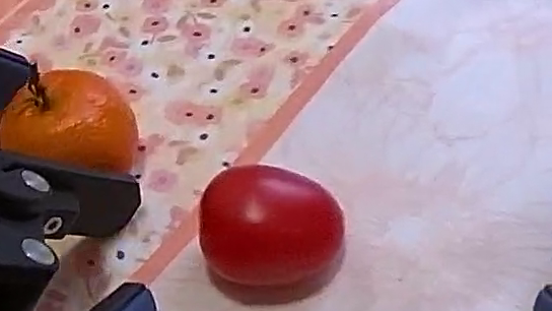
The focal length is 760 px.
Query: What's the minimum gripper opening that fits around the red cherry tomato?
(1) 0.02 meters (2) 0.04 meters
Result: 2
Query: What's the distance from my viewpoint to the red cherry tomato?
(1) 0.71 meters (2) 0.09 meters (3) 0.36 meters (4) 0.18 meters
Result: 4
